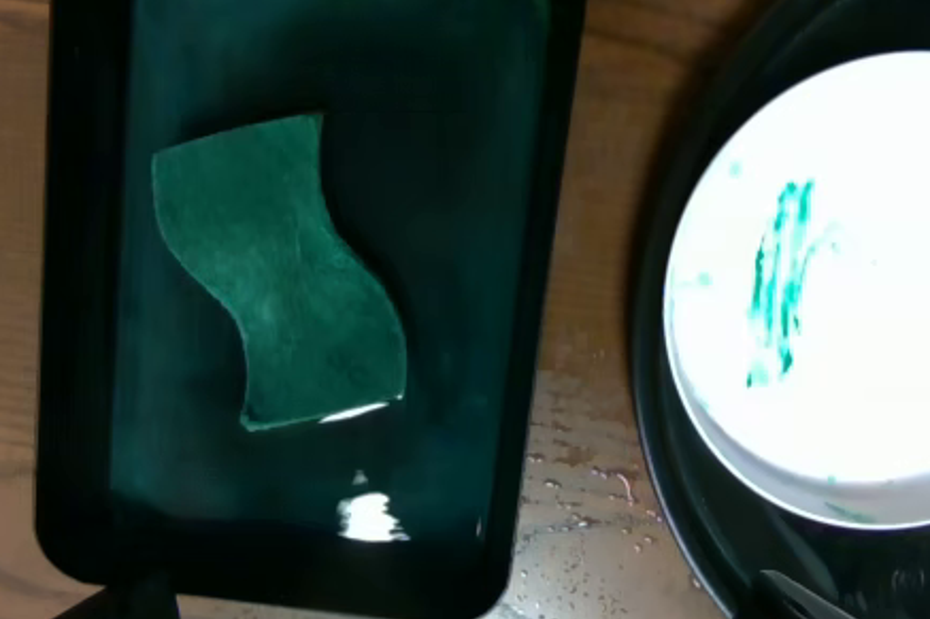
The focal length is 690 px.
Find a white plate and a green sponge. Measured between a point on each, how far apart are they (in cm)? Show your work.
White plate: at (894, 352), depth: about 29.0 cm
Green sponge: at (247, 230), depth: about 26.5 cm
Gap across the image: about 26.9 cm
Depth gap = 29.0 - 26.5 = 2.5 cm
Total distance = sqrt(gap across the image^2 + depth gap^2) = sqrt(26.9^2 + 2.5^2) = 27.0 cm
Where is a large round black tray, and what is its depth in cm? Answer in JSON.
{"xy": [928, 586], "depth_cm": 30.5}
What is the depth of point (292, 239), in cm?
26.6
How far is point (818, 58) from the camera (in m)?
0.277
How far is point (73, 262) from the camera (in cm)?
28.8
